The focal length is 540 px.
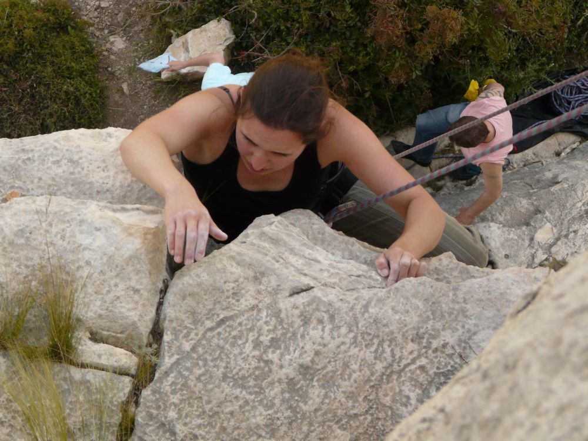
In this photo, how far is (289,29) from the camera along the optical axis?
4.54 meters

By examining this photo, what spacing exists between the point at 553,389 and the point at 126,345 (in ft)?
5.02

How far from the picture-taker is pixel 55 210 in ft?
6.95

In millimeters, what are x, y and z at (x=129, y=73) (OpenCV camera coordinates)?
(-1560, -1393, 5105)

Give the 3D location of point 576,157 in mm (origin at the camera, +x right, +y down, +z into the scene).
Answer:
(2284, -506, 4348)

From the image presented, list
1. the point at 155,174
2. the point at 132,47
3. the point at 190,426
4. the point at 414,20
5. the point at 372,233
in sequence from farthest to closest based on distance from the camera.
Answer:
the point at 132,47
the point at 414,20
the point at 372,233
the point at 155,174
the point at 190,426

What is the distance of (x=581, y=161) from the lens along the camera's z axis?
409 centimetres

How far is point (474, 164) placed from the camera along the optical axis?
14.2ft

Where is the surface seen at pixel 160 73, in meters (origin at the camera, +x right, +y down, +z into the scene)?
(-1.28, -1.40, 5.13)

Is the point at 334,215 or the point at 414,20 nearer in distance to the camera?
the point at 334,215

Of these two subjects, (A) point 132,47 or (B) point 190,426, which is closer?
(B) point 190,426

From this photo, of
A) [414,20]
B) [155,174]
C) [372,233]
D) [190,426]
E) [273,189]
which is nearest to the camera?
[190,426]

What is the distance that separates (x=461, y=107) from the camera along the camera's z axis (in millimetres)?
4473

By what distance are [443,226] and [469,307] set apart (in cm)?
67

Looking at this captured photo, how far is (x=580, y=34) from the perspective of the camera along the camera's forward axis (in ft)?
17.9

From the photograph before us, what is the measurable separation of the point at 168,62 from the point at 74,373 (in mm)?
3533

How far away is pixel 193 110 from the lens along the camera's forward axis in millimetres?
2463

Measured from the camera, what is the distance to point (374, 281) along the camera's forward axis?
2.14 m

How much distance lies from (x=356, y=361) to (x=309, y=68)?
1.21 m

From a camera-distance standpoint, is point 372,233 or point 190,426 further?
point 372,233

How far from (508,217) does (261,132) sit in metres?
2.33

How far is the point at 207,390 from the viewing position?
1.84 metres

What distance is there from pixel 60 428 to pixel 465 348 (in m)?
1.36
